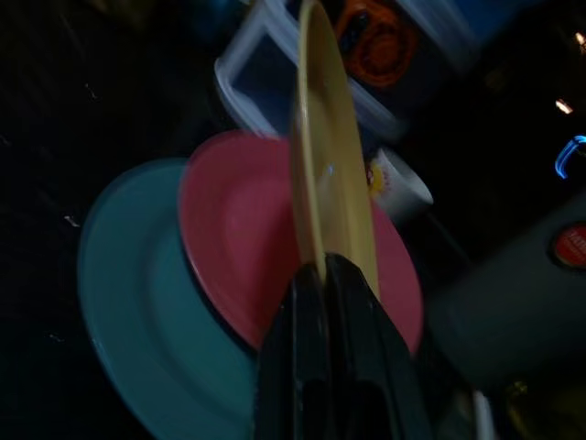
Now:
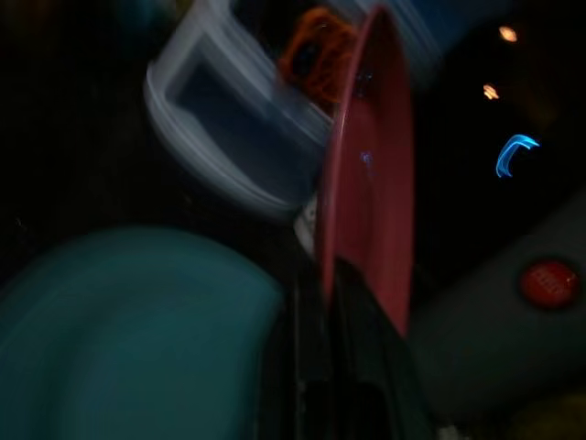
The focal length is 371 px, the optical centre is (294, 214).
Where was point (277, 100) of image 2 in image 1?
hidden
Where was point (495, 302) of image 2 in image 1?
[523, 267]
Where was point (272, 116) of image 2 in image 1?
hidden
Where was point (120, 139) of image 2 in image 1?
[189, 93]
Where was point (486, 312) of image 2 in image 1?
[513, 275]
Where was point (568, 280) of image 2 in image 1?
out of view
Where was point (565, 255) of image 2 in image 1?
out of view
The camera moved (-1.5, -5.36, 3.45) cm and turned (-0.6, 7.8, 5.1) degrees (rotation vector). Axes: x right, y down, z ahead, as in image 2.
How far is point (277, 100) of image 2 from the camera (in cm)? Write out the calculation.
Match in image 1: hidden, so can't triangulate
Depth by eye ~ 33.7 cm
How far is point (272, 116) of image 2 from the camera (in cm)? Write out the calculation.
Match in image 1: hidden, so can't triangulate
Depth by eye ~ 34.3 cm
